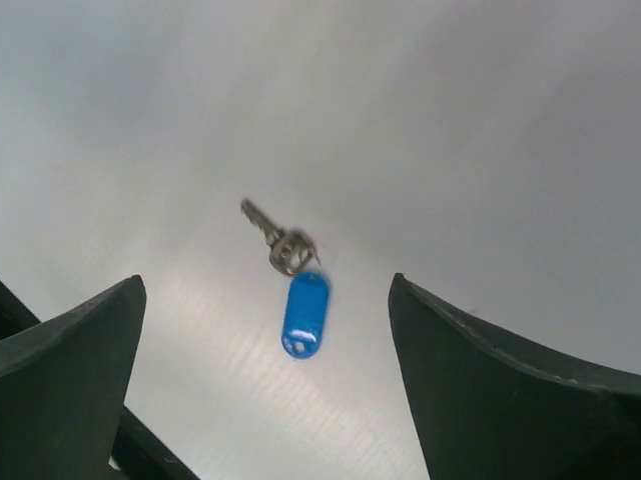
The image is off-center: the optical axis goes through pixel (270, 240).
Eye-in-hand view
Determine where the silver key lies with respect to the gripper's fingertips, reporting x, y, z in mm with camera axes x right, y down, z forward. 14, -14, 94
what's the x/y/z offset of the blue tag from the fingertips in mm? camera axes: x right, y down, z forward 21, 21, 85
